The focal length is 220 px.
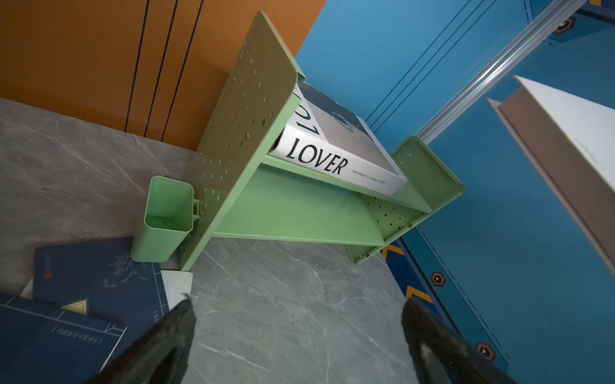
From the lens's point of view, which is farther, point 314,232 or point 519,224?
point 519,224

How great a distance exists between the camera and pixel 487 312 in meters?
0.620

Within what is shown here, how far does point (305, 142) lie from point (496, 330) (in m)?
0.777

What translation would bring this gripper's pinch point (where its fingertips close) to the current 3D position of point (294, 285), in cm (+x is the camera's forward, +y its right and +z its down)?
(40.1, -1.2, 15.8)

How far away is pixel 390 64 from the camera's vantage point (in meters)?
0.590

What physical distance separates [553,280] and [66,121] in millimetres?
1150

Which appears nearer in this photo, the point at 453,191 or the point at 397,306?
the point at 453,191

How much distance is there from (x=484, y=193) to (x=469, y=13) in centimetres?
47.4

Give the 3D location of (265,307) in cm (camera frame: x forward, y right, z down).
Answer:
(42.6, -6.7, 21.9)

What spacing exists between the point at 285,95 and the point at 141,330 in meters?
0.339

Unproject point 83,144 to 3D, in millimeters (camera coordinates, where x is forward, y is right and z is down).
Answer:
(412, -414, -79)

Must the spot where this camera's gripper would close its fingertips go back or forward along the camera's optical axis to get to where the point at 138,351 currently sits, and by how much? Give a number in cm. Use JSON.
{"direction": "back", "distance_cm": 2.9}

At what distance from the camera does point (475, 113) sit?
72.9 cm

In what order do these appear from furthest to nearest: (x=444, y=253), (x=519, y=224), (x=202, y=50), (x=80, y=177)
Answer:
1. (x=444, y=253)
2. (x=519, y=224)
3. (x=202, y=50)
4. (x=80, y=177)

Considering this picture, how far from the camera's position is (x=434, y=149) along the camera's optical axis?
0.806 meters

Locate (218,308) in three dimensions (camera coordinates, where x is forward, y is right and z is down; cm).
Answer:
(37.5, -14.1, 19.5)

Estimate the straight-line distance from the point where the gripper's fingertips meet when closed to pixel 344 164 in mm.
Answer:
219

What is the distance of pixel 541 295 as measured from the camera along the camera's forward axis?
0.551m

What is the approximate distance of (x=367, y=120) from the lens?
71.1 cm

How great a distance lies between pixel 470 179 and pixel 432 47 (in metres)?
0.406

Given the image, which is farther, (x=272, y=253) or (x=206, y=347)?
(x=272, y=253)

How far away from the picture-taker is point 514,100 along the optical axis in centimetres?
17.2

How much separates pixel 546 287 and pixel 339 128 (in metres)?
0.692

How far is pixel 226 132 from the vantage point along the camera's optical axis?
311mm

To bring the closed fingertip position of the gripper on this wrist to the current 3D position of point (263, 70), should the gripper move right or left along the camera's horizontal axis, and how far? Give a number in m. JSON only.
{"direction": "left", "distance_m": 0.041}

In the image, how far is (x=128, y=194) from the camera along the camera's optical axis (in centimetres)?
40.4

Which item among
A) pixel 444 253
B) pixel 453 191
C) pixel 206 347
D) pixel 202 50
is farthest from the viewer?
pixel 444 253
